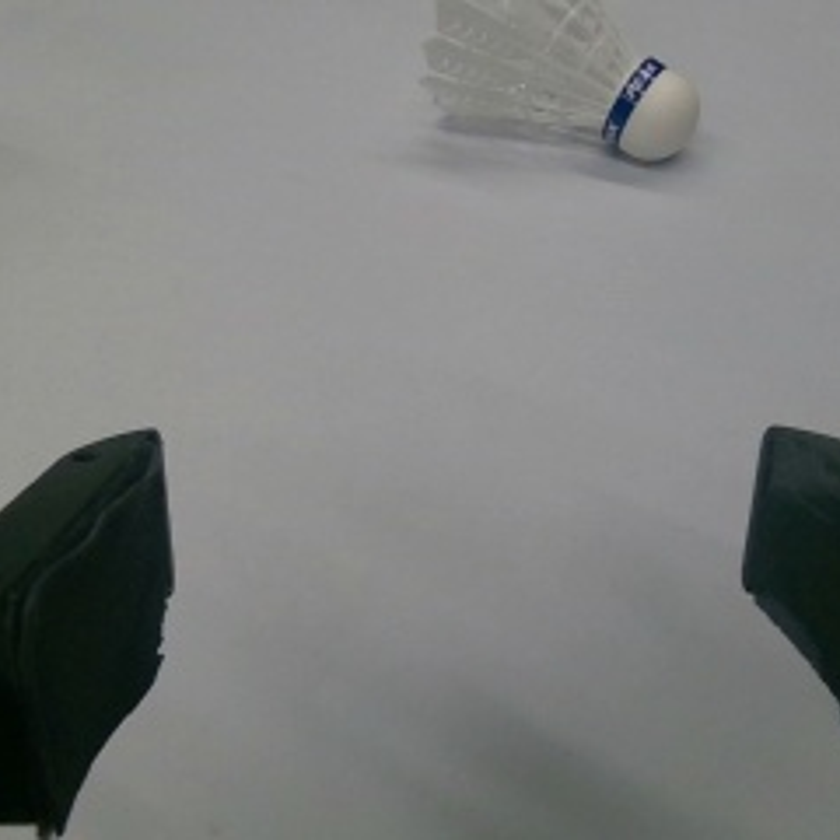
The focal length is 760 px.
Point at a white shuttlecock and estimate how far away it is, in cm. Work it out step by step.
Position in the image: (533, 61)
Edges: (434, 36), (697, 99)
Apparent size = sqrt((697 - 434)**2 + (99 - 36)**2) = 270 px
Physical size ~ 7.9 cm
Distance from the camera = focal length * physical size / apparent size = 760 * 7.9 / 270 = 22.2 cm
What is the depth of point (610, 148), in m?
0.242
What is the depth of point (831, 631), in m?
0.082
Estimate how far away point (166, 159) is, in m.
0.263
